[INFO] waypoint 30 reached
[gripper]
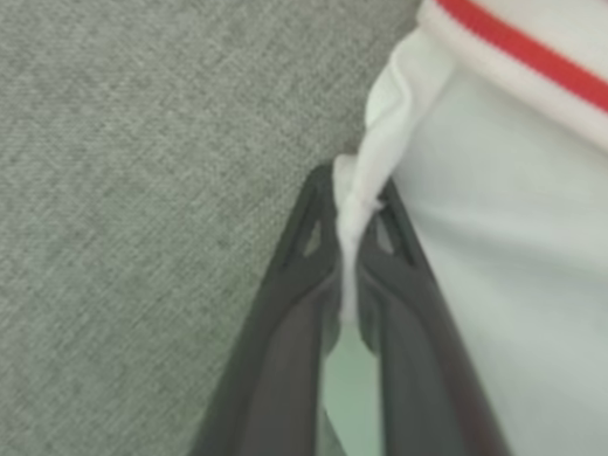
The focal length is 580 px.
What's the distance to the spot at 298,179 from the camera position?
9.2 cm
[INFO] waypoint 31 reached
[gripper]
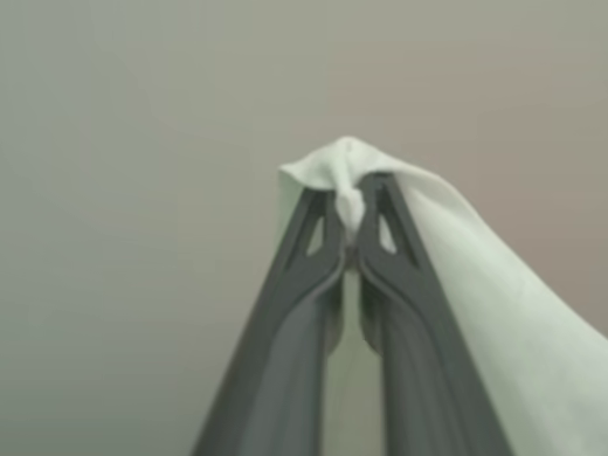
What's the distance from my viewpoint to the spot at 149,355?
47.9 cm
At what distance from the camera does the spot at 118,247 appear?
43.2 cm
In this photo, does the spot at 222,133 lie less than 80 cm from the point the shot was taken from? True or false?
true
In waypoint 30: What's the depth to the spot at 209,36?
8.9 cm
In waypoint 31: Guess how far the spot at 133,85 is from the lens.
37.6 cm
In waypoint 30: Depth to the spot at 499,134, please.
8.3 cm
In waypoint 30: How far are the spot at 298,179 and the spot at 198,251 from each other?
2.3 cm
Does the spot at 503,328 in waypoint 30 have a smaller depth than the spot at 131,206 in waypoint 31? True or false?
true
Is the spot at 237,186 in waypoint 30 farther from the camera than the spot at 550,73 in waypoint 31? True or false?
false
